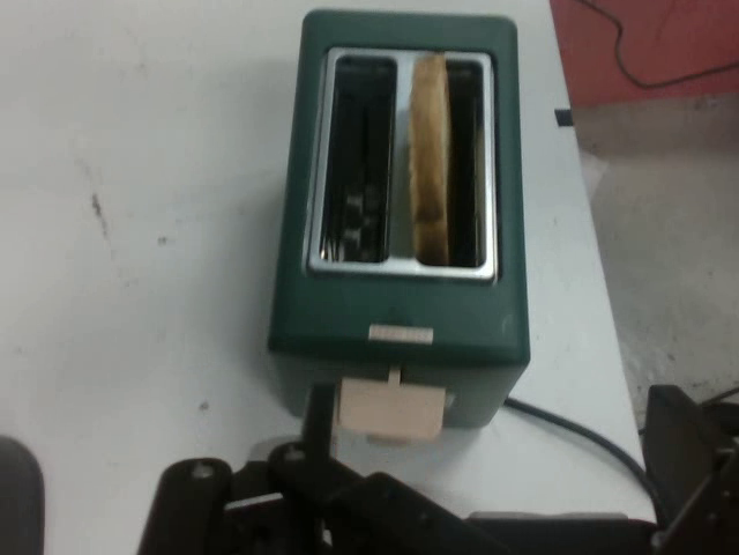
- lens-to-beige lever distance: 33.0 cm
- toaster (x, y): column 397, row 312
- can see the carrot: no
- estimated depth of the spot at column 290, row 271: 34.3 cm
